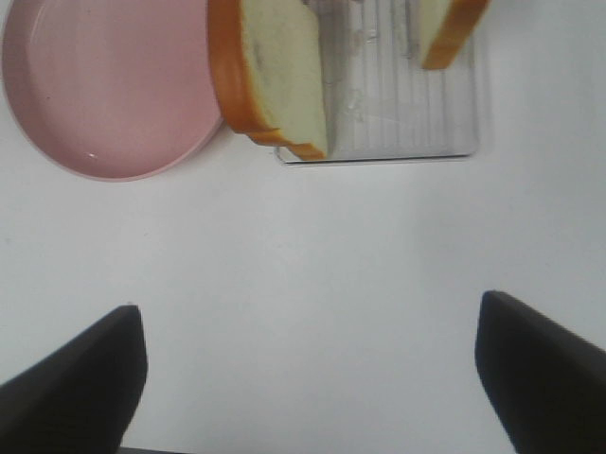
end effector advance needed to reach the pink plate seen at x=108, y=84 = 307 millimetres.
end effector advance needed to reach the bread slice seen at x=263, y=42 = 163 millimetres.
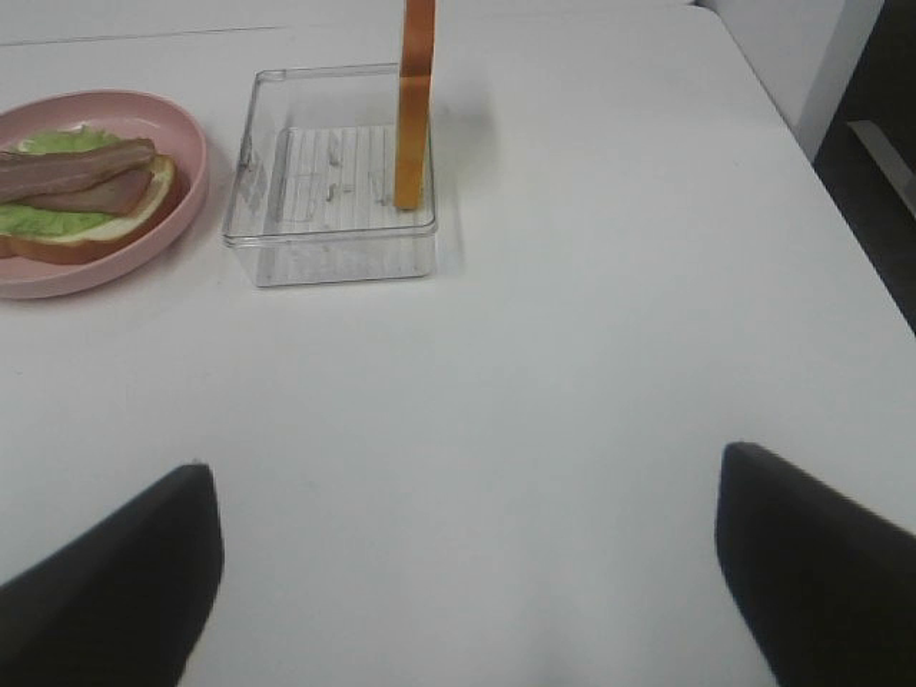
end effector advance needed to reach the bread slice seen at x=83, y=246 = 362 millimetres.
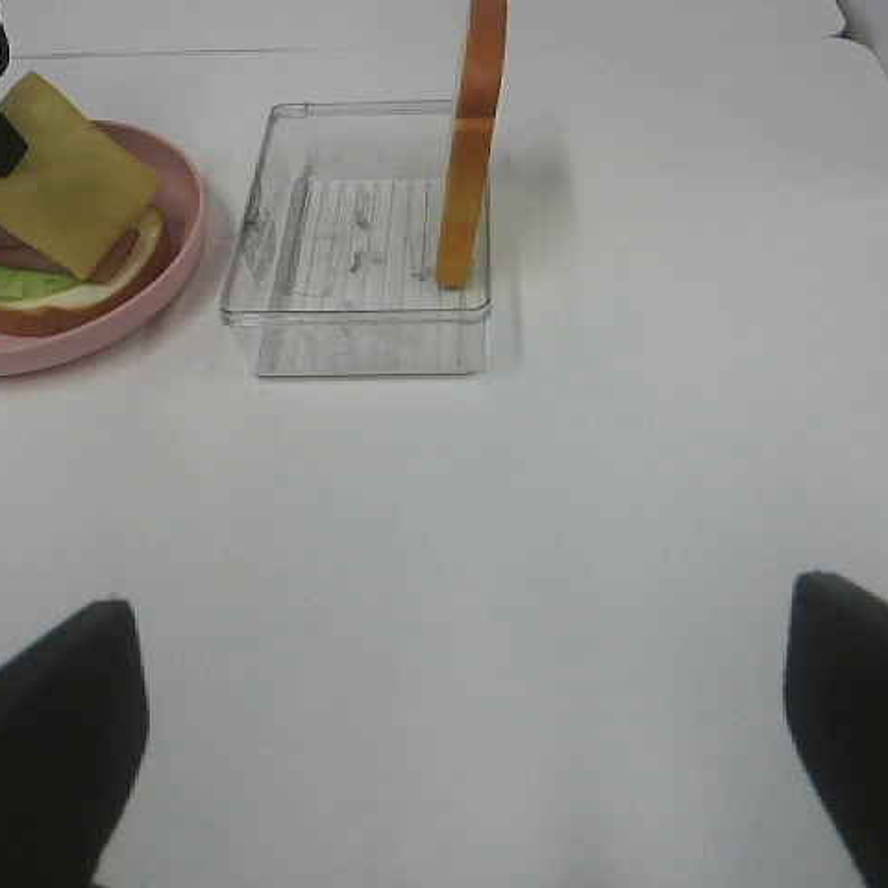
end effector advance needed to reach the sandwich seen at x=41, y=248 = 388 millimetres.
